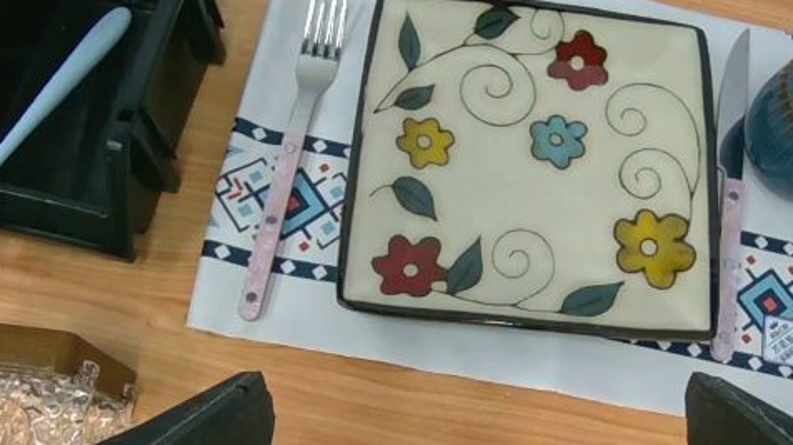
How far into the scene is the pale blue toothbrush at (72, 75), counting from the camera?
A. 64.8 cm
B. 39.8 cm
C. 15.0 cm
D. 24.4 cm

B. 39.8 cm

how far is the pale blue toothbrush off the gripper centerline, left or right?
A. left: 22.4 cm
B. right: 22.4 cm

A. left: 22.4 cm

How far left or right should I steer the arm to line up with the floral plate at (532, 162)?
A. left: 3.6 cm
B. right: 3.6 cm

B. right: 3.6 cm

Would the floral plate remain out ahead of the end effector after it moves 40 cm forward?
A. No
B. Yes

A. No

